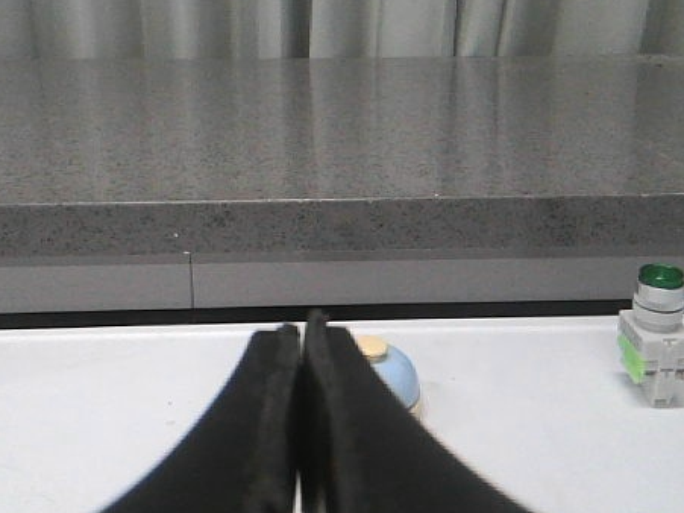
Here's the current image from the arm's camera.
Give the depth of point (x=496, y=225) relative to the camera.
Approx. 53.2 centimeters
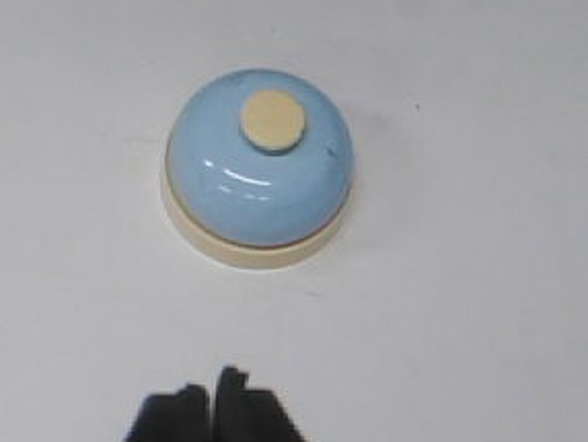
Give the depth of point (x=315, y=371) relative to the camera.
Approx. 31.9 centimeters
